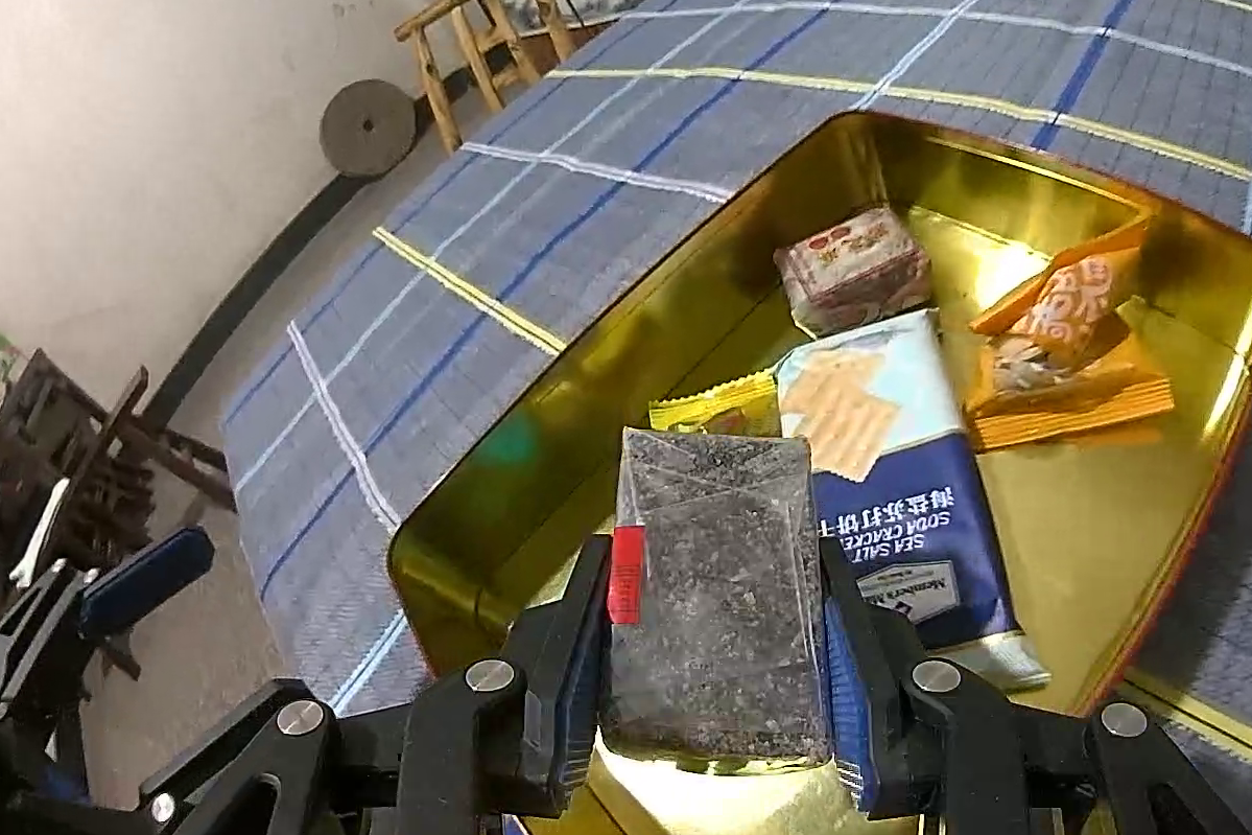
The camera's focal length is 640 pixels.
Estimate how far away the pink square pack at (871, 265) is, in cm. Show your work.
Physical size ≈ 5.0 cm
Edges: (785, 292), (923, 249)
Size in pixels = √((923 - 785)² + (292 - 249)²) = 145 px
Distance = focal length · physical size / size in pixels = 640 · 5.0 / 145 = 22.1 cm
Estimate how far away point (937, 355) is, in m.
0.19
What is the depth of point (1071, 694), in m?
0.13
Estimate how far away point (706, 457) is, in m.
0.12
